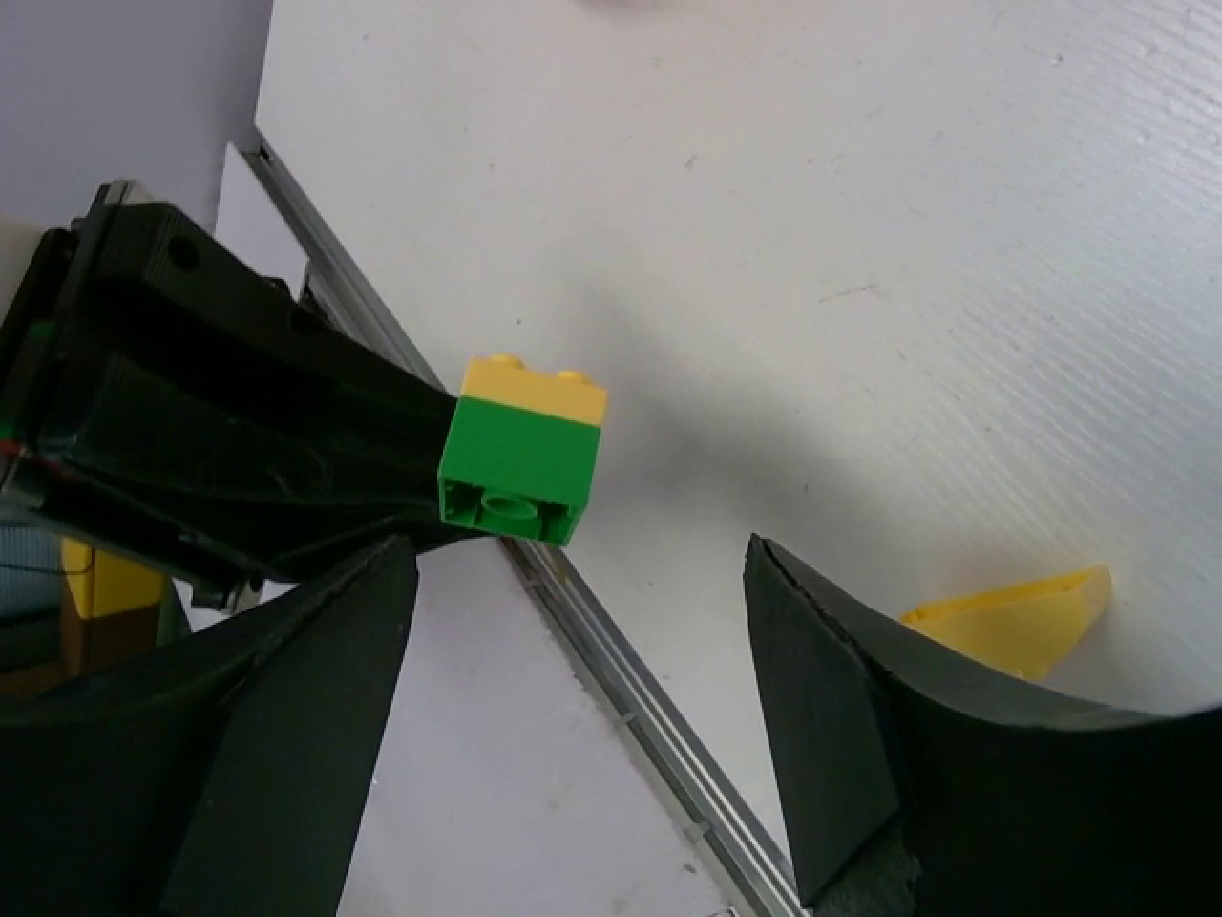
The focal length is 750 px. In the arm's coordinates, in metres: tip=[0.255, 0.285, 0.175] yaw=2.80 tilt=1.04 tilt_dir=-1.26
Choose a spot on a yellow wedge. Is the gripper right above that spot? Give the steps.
Yellow wedge: pixel (1012, 621)
Spot straight below the gripper: (922, 477)
Gap right in the picture ≈ 0.042 m
Gap up in the picture ≈ -0.035 m
Picture right, in the arm's axes = (cos(yaw), sin(yaw)) = (cos(2.80), sin(2.80)) = (-0.942, 0.335)
Picture up, in the arm's axes = (-sin(yaw), cos(yaw)) = (-0.335, -0.942)
Move = gap right · picture right + gap up · picture up = 0.042 · (-0.942, 0.335) + (-0.035) · (-0.335, -0.942) = (-0.028, 0.047) m
Goal = tip + move = (0.255, 0.285) + (-0.028, 0.047) = (0.227, 0.332) m
Length of the move = √((-0.028)² + 0.047²) = 0.055 m
Lined up (within 0.02 m)? 0.055 ≥ 0.02, so no
